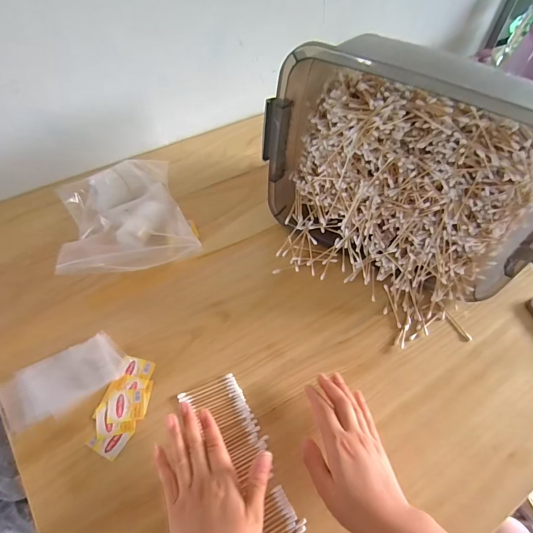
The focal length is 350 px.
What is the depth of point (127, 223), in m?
0.503
